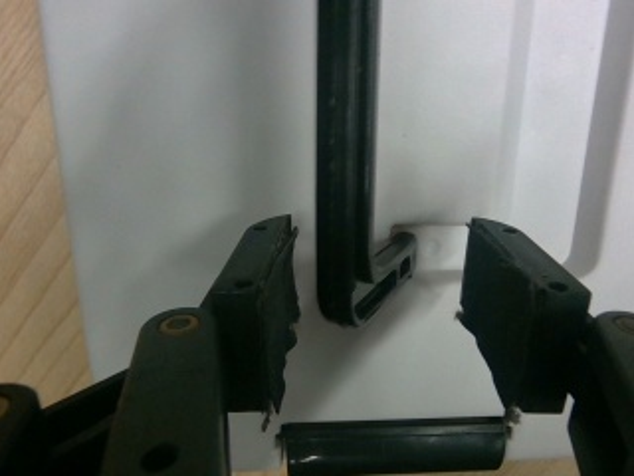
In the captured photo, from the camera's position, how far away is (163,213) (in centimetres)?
11.7

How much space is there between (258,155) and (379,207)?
3.5 centimetres

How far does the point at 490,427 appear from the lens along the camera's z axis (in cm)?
13.1

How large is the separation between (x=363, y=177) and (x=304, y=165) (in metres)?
0.05

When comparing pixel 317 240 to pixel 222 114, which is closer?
pixel 317 240

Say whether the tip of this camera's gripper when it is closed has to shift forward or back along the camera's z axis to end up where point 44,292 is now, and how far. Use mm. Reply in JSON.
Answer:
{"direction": "forward", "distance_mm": 35}

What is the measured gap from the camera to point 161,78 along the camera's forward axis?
10.9 cm

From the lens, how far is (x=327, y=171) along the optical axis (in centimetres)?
7.0

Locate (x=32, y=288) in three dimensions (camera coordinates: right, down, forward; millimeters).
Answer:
(-94, 17, 148)

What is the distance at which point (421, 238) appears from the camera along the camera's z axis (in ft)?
0.40

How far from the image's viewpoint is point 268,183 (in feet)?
0.38

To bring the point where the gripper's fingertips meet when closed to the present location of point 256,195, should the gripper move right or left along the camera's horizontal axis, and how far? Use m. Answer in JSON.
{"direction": "left", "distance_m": 0.032}

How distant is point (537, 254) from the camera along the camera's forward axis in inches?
3.05

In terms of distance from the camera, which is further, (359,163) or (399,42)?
(399,42)

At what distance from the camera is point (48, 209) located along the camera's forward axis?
14.1 centimetres

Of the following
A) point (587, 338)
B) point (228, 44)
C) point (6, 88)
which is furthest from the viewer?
point (6, 88)

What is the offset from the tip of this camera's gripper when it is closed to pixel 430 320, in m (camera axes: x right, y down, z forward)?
(0.018, 0.017, 0.014)

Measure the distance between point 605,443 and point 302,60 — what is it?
101 millimetres

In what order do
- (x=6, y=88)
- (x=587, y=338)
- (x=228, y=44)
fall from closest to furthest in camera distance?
(x=587, y=338) → (x=228, y=44) → (x=6, y=88)

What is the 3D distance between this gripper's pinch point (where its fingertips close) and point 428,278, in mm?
21

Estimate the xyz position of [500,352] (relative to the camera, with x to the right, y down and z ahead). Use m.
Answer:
(0.034, 0.021, 0.079)

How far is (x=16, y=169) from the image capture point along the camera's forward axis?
0.14 meters

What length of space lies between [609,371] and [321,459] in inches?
3.81

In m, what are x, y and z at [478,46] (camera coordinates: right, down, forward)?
(0.042, -0.050, 0.109)

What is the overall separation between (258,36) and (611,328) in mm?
98
